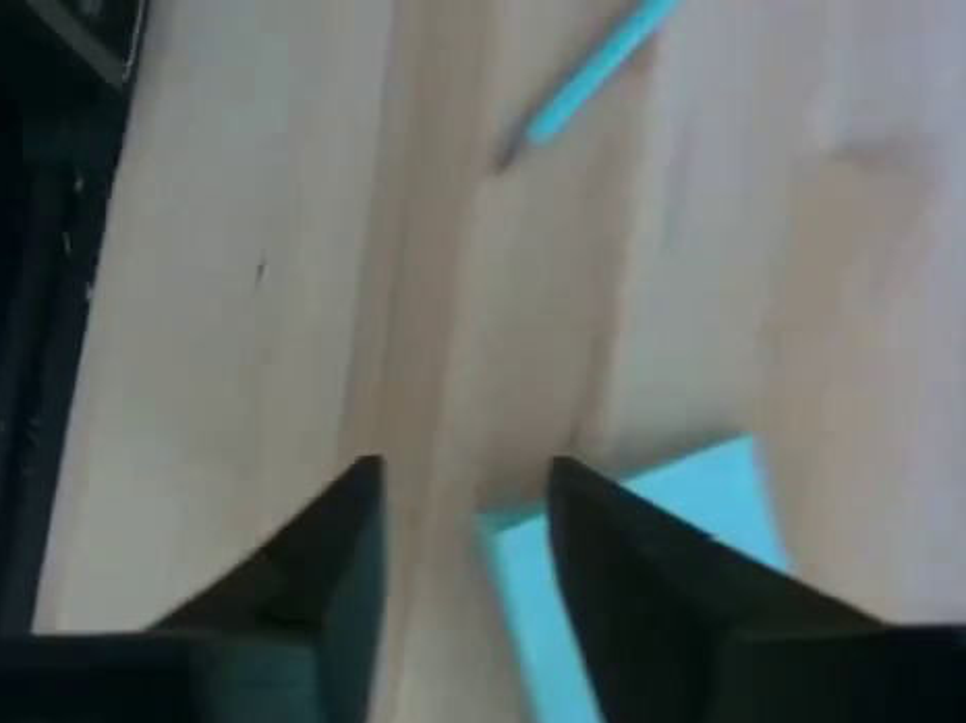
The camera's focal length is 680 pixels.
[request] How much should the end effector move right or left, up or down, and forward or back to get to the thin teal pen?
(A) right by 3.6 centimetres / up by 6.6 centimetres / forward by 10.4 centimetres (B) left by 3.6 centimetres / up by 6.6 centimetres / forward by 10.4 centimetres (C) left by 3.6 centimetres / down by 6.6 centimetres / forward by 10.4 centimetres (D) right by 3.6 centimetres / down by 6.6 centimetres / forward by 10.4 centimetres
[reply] A
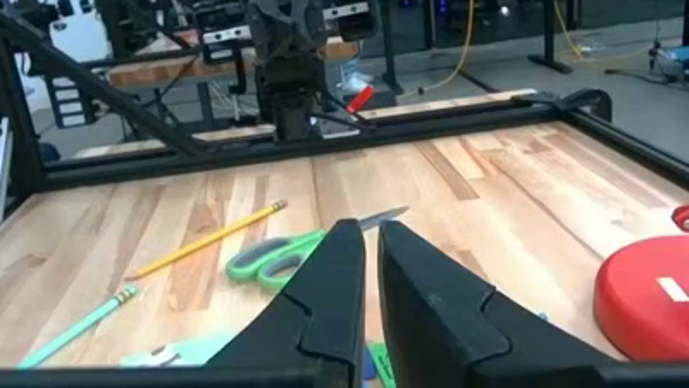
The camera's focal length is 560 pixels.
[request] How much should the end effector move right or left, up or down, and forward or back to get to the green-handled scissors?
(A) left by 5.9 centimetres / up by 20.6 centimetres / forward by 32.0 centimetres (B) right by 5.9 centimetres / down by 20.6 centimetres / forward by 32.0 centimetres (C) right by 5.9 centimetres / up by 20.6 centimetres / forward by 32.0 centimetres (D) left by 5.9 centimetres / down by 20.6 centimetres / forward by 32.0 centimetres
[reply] D
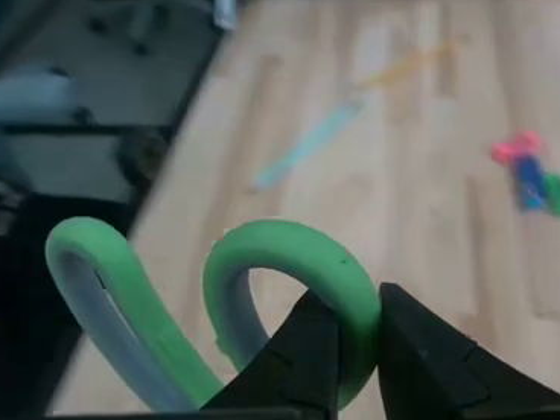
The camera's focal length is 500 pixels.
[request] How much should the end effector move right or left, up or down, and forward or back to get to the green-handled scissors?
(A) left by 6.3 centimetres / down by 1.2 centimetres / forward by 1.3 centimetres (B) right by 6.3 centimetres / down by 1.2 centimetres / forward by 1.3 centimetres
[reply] A
